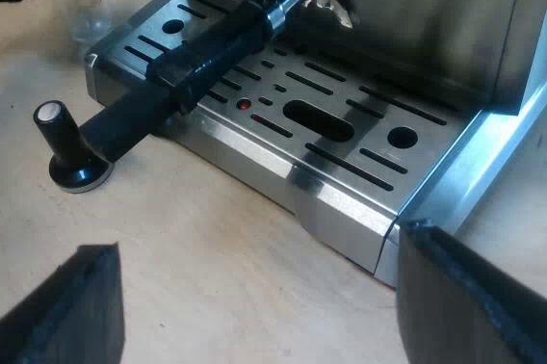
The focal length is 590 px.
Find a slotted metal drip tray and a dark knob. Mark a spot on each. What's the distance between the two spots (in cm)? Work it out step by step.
Slotted metal drip tray: pixel (359, 137), depth ≈ 38.9 cm
Dark knob: pixel (77, 170), depth ≈ 46.4 cm
Difference in the image plane ≈ 20.9 cm
Depth difference = 46.4 - 38.9 = 7.5 cm
Total distance = sqrt(difference in the image plane^2 + depth difference^2) = sqrt(20.9^2 + 7.5^2) = 22.2 cm
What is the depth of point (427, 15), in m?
0.39
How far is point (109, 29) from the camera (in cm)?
59.1
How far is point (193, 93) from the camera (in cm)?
30.5
